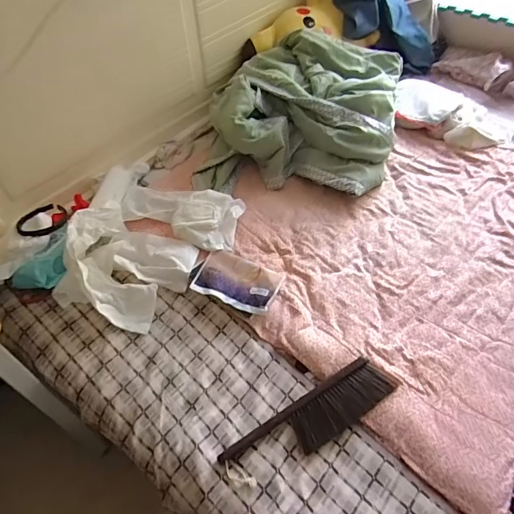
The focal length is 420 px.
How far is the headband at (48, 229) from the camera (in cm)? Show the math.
Opposite edges: (19, 234), (65, 209)
Real size across the view ≈ 14.0 cm
Size in the image = sqrt((65 - 19)^2 + (234 - 209)^2) = 52 px
Distance from the camera = focal length * real size / size in the image = 420 * 14.0 / 52 = 113.1 cm
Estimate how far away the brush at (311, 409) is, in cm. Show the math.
Opposite edges: (221, 464), (369, 361)
Real size across the view ≈ 35.6 cm
Size in the image = sqrt((369 - 221)^2 + (464 - 361)^2) = 180 px
Distance from the camera = focal length * real size / size in the image = 420 * 35.6 / 180 = 83.1 cm
